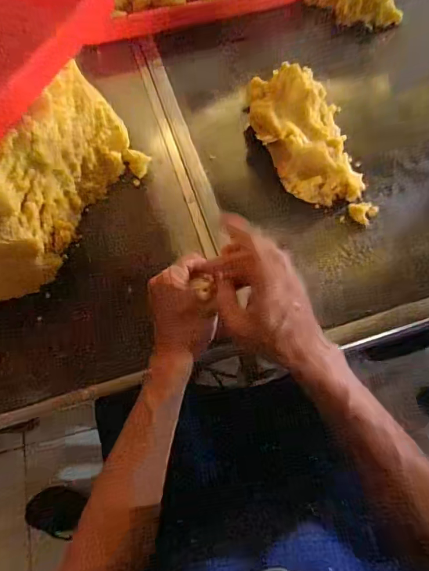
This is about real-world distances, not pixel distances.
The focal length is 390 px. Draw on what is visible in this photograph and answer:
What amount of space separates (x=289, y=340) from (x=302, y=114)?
294 millimetres

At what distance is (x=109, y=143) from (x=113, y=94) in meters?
0.18

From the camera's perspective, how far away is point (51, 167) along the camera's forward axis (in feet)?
1.42

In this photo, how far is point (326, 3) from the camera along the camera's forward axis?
24.39 inches

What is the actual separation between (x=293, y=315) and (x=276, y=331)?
2.1 cm

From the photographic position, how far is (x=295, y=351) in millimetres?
351

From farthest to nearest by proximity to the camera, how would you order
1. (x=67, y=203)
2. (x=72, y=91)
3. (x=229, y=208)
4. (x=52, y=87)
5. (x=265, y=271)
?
(x=229, y=208), (x=67, y=203), (x=72, y=91), (x=52, y=87), (x=265, y=271)

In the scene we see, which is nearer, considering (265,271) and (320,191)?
(265,271)

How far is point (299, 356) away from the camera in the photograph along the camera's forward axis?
1.159 feet

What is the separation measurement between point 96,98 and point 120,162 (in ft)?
0.27

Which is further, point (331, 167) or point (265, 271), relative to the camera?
point (331, 167)

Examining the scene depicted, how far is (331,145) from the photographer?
0.49m

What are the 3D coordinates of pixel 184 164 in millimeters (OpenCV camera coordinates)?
(-41, -165, 530)

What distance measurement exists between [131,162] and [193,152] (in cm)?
8.5

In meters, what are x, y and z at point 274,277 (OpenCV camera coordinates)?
(0.053, -0.007, 0.348)

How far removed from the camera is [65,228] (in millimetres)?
440

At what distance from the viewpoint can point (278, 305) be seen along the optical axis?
34.5 centimetres

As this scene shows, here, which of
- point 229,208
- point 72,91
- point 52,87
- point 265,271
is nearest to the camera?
point 265,271

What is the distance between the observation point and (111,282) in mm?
499

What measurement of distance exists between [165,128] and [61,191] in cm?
18.4

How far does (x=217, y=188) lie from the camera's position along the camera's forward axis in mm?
629

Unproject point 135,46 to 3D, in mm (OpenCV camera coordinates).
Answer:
(-124, -378, 612)

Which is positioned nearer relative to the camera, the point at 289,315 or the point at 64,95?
the point at 289,315
